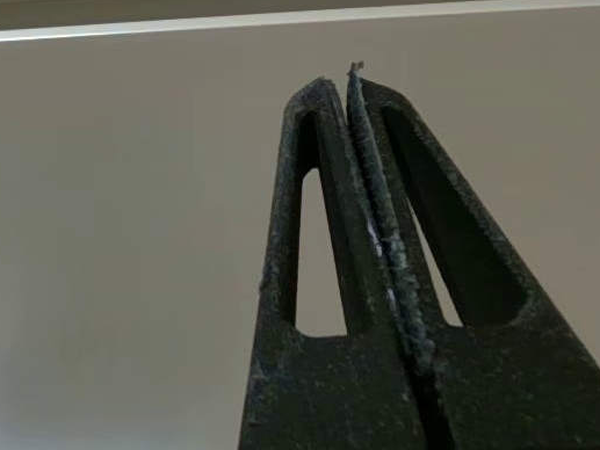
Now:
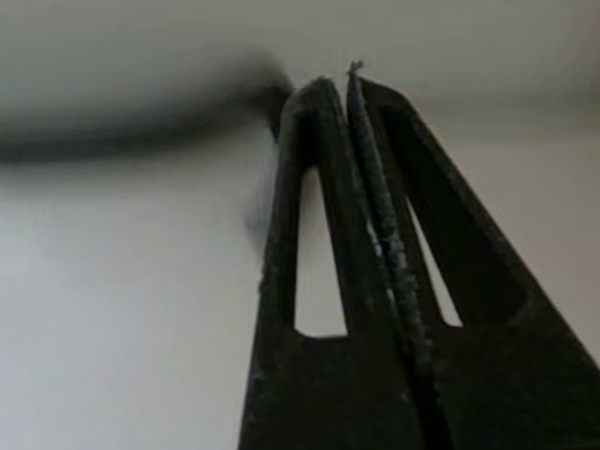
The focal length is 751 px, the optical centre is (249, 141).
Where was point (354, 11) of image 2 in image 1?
out of view
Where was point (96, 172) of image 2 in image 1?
out of view
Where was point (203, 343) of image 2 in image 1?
out of view
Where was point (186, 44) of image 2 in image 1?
out of view
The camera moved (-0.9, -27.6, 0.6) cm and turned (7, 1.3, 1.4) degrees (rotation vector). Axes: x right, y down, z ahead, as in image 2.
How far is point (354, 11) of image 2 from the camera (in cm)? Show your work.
Match in image 1: out of view, so can't triangulate
Estimated depth ≈ 38.1 cm
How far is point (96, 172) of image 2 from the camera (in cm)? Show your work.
Match in image 1: out of view, so can't triangulate
Estimated depth ≈ 41.8 cm
